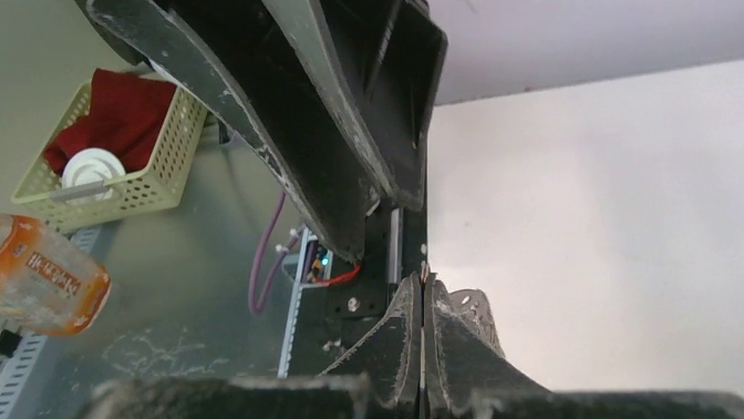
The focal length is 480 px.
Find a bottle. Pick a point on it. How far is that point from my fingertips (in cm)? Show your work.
Where the fingertips would meet: at (422, 288), depth ≈ 14.9 cm
Bottle: at (28, 275), depth ≈ 52.0 cm
Forward = object depth − fingertip depth = 52.0 − 14.9 = 37.1 cm
Right of the fingertips ≈ -43.9 cm
Down from the fingertips ≈ 2.9 cm
Distance = √(forward² + right² + down²) = √(37.1² + (-43.9)² + 2.9²) = 57.6 cm
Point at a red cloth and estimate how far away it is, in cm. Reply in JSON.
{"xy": [119, 128], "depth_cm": 75.6}
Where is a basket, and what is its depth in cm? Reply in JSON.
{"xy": [148, 188], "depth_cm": 66.2}
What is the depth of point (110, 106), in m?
0.774
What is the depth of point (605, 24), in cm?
69.0
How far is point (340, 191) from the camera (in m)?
0.164
